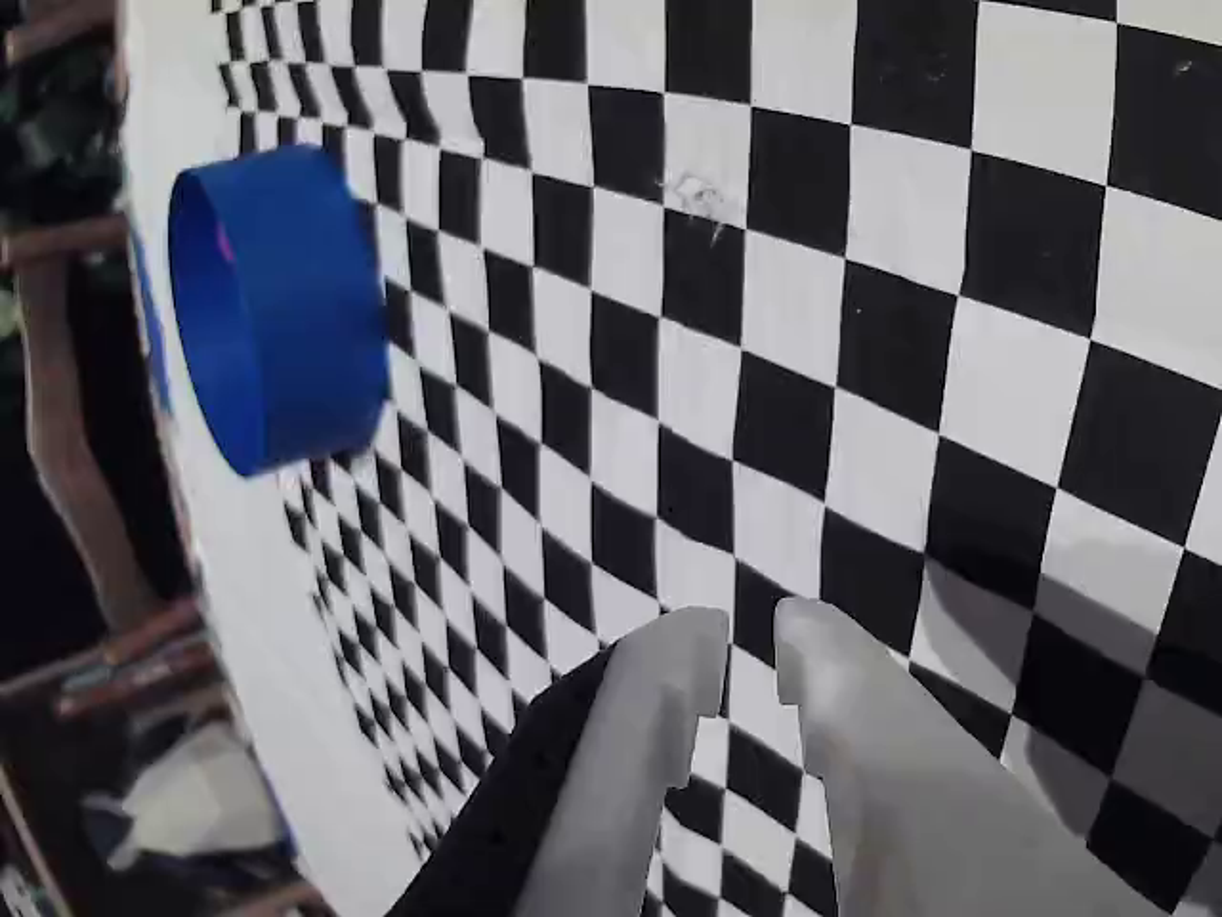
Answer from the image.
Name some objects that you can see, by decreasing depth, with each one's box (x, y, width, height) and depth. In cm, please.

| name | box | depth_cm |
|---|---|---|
| wooden chair | [6, 218, 158, 414] | 71.9 |
| wooden chair | [0, 214, 128, 57] | 70.4 |
| blue cylindrical container | [168, 145, 222, 331] | 25.6 |

